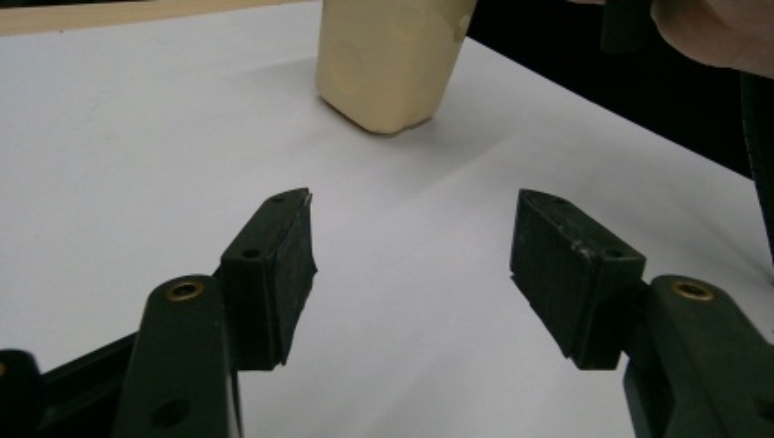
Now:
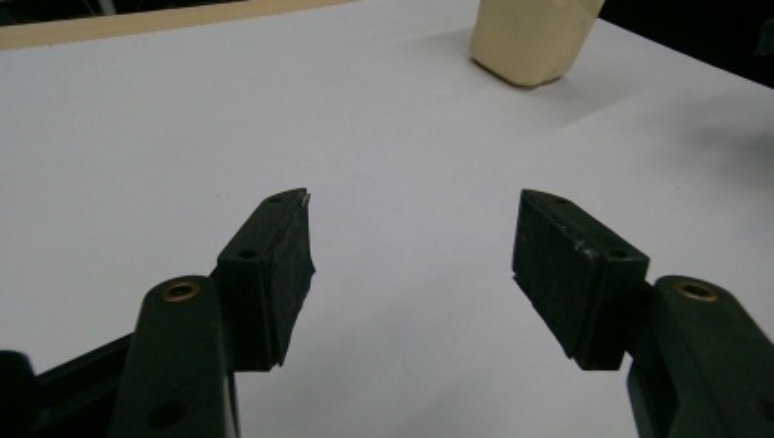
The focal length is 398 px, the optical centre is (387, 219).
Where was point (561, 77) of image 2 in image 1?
[430, 119]
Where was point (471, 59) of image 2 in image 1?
[320, 98]
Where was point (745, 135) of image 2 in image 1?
[622, 188]
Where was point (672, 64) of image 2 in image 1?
[552, 100]
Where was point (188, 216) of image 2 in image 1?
out of view
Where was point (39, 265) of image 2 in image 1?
out of view
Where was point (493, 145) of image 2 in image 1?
[325, 228]
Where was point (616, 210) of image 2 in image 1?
[476, 319]
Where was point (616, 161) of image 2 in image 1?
[482, 238]
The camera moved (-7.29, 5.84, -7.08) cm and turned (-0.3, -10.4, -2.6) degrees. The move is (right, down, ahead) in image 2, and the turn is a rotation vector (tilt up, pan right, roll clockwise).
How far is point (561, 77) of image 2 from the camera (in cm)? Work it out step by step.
Same point in image 1: (430, 119)
Lens distortion: small
Without the rotation = (430, 119) rotated by (0.3, 10.4, 2.6) degrees = (510, 117)
Disparity in x = 510 - 561 = -51 px
Pixels from centre = 510 - 387 = 123 px
Depth = (focal length * move right - pixels from centre * move ahead) / disparity = (398 * (-7.29) - 123 * (-7.08)) / (-51) = (-2901.42 - (-870.84)) / (-51) = -2030.58 / (-51) = 39.8 cm
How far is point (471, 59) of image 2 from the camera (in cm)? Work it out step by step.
Same point in image 1: (320, 98)
Lens distortion: small
Without the rotation = (320, 98) rotated by (0.3, 10.4, 2.6) degrees = (398, 96)
Disparity in x = 398 - 471 = -73 px
Pixels from centre = 398 - 387 = 11 px
Depth = (focal length * move right - pixels from centre * move ahead) / disparity = (398 * (-7.29) - 11 * (-7.08)) / (-73) = (-2901.42 - (-77.88)) / (-73) = -2823.54 / (-73) = 38.7 cm
